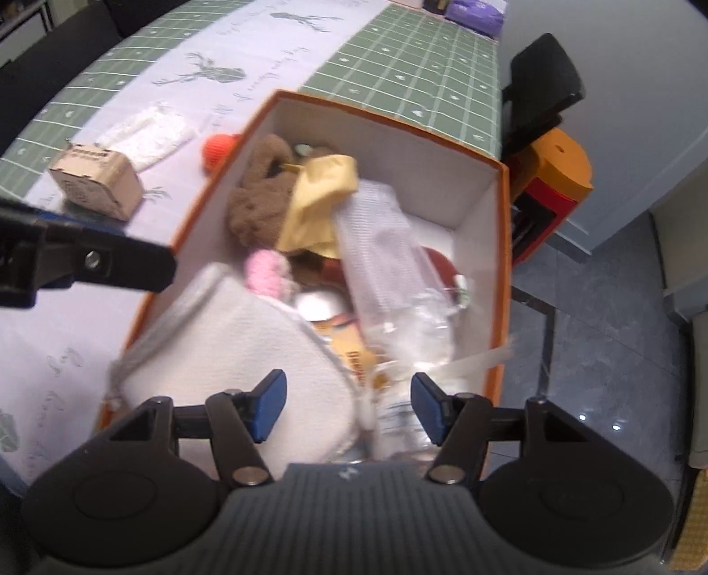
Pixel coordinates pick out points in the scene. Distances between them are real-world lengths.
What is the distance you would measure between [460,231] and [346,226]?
139 mm

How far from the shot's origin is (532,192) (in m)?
0.849

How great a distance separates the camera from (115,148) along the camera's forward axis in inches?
12.42

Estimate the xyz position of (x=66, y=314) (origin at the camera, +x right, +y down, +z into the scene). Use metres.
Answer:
(-0.295, 0.024, 0.249)

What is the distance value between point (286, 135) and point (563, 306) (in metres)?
1.423

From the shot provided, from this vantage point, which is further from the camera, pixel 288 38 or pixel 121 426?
pixel 288 38

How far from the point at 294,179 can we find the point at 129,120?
0.301 metres

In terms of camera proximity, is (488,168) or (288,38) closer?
(488,168)

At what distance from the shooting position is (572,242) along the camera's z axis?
132.6 cm

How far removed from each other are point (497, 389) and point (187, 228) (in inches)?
8.42

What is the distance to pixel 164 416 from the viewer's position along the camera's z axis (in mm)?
72

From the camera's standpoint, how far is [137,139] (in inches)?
12.84

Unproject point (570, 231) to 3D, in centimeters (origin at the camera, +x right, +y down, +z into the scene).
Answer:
(99.4, -26.6, 129.3)

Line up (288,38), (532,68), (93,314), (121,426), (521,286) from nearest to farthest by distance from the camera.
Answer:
(121,426) → (93,314) → (288,38) → (532,68) → (521,286)

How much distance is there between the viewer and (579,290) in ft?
4.382

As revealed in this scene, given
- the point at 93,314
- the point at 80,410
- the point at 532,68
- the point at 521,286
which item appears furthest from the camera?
the point at 521,286

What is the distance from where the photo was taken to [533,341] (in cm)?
119.2

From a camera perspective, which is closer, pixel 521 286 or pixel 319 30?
pixel 319 30

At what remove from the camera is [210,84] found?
40.5 cm

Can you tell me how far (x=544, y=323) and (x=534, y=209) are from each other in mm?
562

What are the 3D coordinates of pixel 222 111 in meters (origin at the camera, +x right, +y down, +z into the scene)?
(-0.175, -0.240, 0.383)

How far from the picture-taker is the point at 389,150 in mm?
285

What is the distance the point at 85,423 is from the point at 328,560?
1.046 ft
